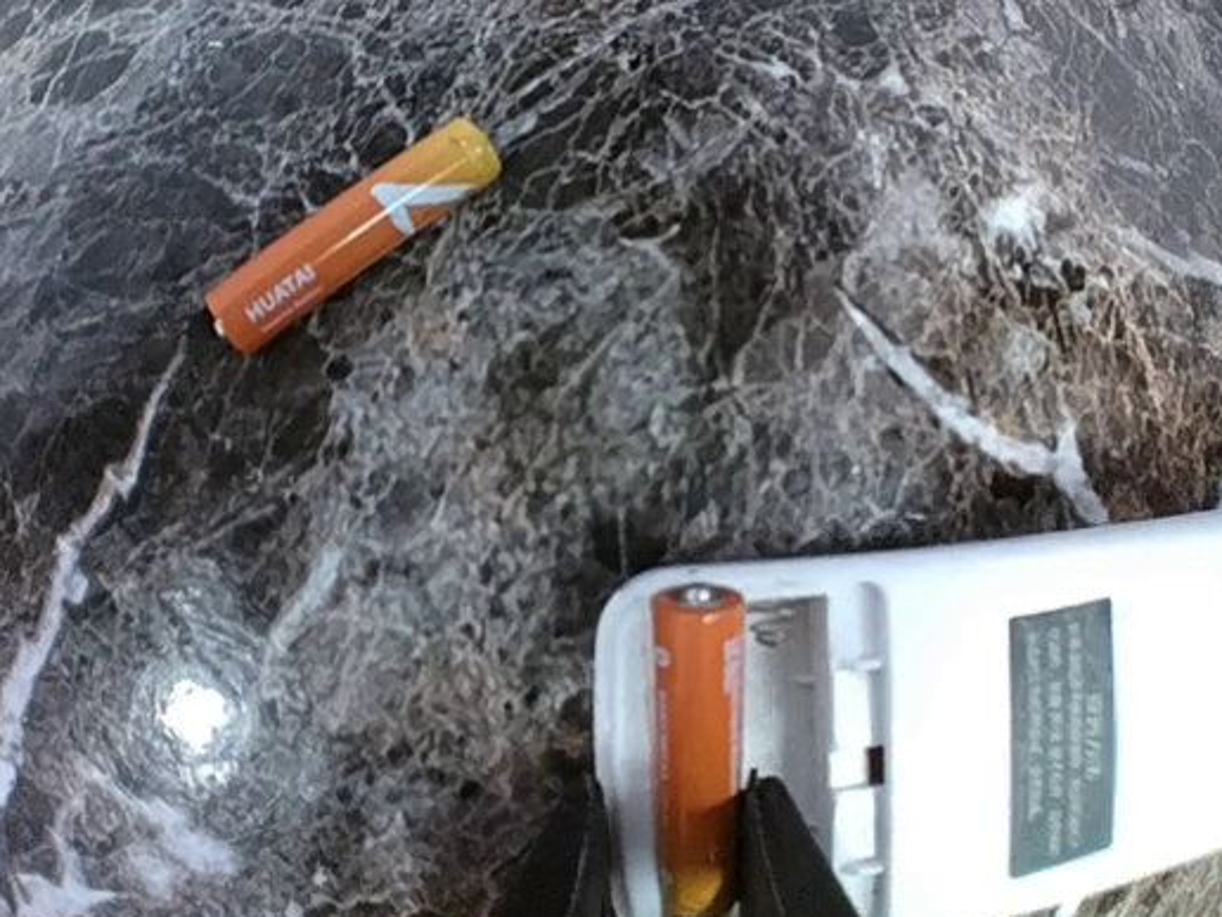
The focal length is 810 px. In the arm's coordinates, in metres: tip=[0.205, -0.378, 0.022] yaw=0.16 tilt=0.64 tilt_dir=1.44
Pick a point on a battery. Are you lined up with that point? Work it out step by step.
Battery: at (332, 247)
Going straight down, the gripper lands at: (661, 790)
Offset right in the picture ≈ -0.044 m
Offset up in the picture ≈ 0.072 m
Picture right, in the arm's axes = (cos(yaw), sin(yaw)) = (cos(0.16), sin(0.16)) = (0.987, 0.159)
Picture up, in the arm's axes = (-sin(yaw), cos(yaw)) = (-0.159, 0.987)
Move = offset right * picture right + offset up * picture up = -0.044 * (0.987, 0.159) + 0.072 * (-0.159, 0.987) = (-0.055, 0.064) m
New position = tip + move = (0.205, -0.378) + (-0.055, 0.064) = (0.150, -0.314) m
Length of the move = sqrt((-0.055)^2 + 0.064^2) = 0.084 m
Lined up (within 0.02 m)? 0.084 >= 0.02, so no
